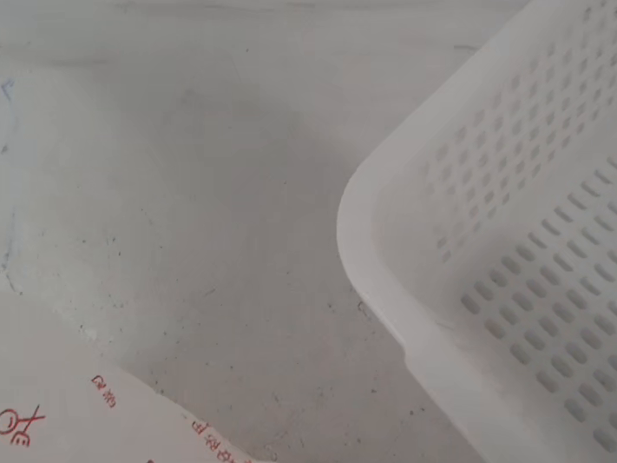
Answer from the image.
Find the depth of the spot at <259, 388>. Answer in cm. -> 31.6
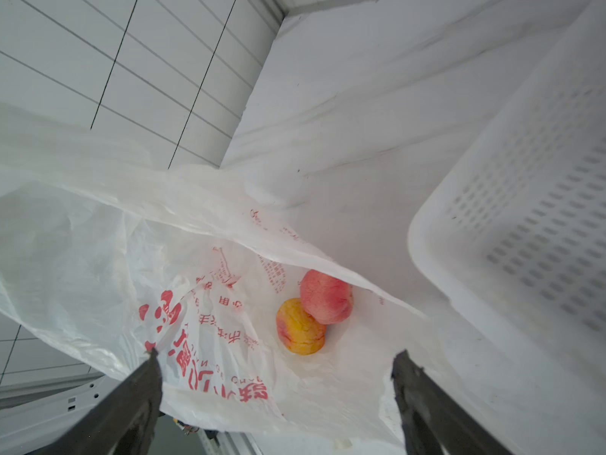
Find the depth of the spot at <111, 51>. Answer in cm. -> 43.7
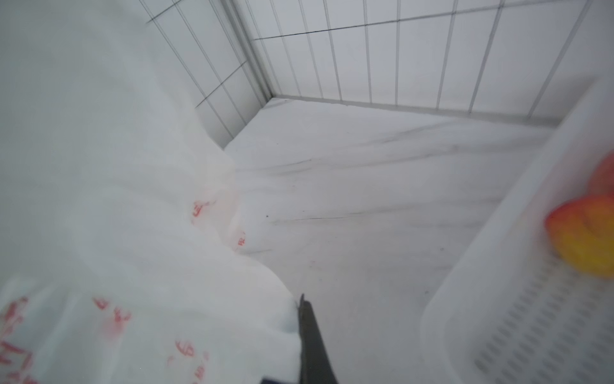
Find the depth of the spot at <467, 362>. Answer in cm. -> 20.1
